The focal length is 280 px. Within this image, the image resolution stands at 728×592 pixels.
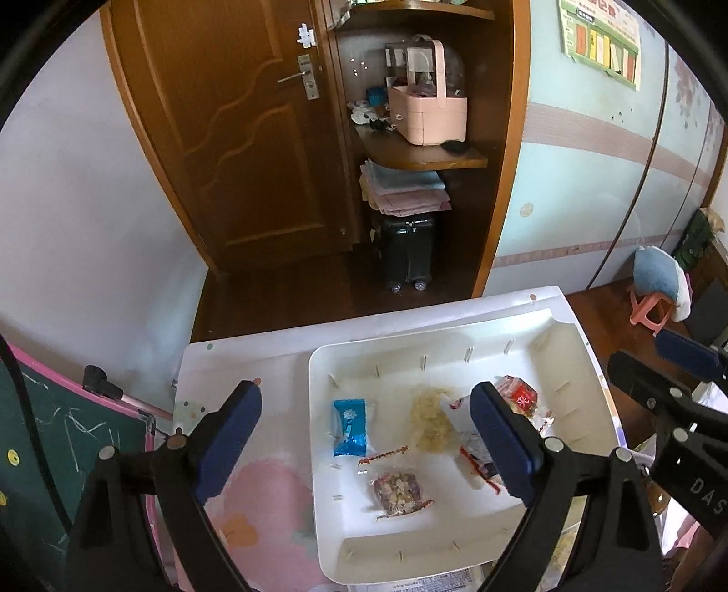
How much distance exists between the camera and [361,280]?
1.335 metres

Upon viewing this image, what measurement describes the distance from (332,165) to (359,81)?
15.31 inches

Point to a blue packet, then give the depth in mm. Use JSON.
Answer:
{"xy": [349, 426], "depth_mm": 293}

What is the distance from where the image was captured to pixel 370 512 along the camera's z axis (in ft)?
0.824

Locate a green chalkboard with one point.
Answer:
(55, 437)

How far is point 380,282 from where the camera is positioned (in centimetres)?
129.4

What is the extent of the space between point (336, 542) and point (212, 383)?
0.931 ft

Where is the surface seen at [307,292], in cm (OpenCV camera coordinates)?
(-26.4, -7.9, 132.6)

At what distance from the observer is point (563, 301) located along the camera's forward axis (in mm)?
383

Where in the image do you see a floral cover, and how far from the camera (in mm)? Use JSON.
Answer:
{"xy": [255, 515], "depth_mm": 256}

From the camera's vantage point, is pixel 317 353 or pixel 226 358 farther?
pixel 226 358

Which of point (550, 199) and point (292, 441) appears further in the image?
point (550, 199)

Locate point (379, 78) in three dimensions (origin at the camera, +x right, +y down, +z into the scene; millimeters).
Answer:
(65, -895, 815)

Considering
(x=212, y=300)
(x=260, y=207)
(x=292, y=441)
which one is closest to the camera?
(x=292, y=441)

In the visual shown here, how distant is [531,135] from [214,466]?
79.1 centimetres

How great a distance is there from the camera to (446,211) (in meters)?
0.976

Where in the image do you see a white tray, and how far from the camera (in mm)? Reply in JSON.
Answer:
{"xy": [569, 364], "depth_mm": 271}

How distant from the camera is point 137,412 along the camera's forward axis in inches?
17.13

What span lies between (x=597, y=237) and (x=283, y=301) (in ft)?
4.774

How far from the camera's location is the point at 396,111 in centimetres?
68.4

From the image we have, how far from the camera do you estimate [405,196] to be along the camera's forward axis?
3.014 feet
